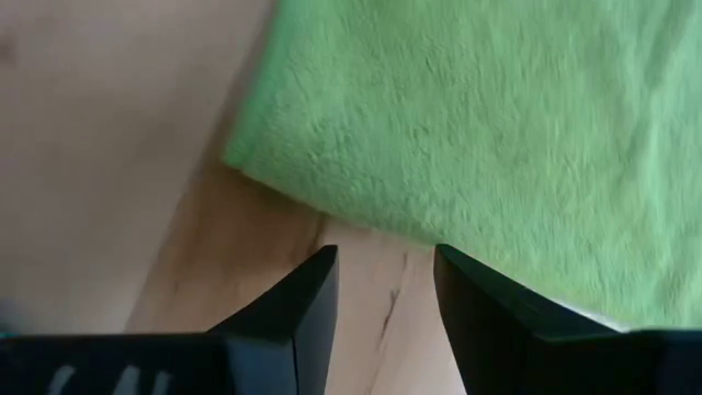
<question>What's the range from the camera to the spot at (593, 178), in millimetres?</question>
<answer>148 millimetres</answer>
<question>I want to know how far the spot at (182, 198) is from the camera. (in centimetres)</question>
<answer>9.7 centimetres</answer>
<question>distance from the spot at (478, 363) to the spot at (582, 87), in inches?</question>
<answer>4.9 inches</answer>
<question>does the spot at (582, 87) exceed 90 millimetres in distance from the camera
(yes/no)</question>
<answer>yes</answer>
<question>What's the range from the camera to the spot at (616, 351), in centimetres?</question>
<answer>4.1 centimetres</answer>
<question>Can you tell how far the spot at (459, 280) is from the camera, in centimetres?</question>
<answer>8.6 centimetres</answer>
